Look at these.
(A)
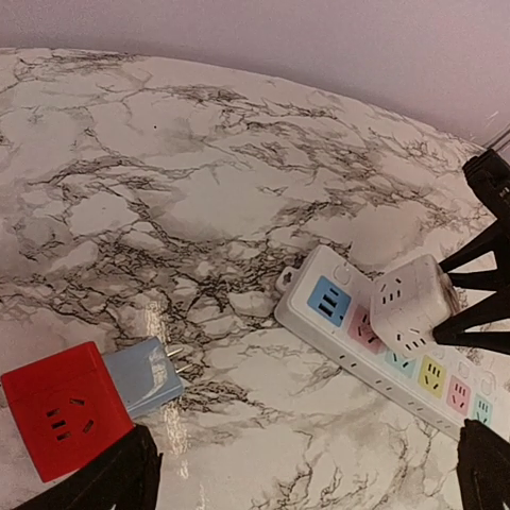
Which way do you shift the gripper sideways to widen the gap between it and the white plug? left
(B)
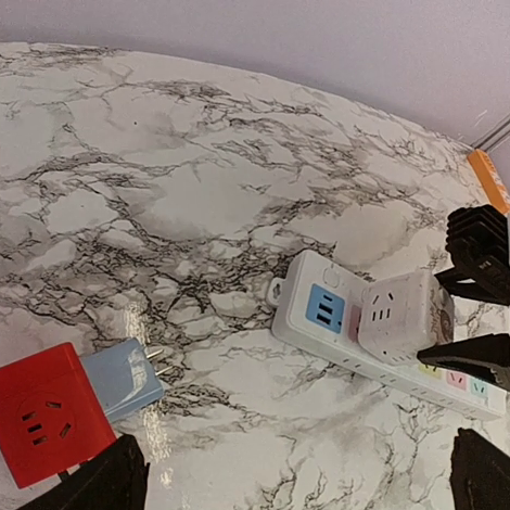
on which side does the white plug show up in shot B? right
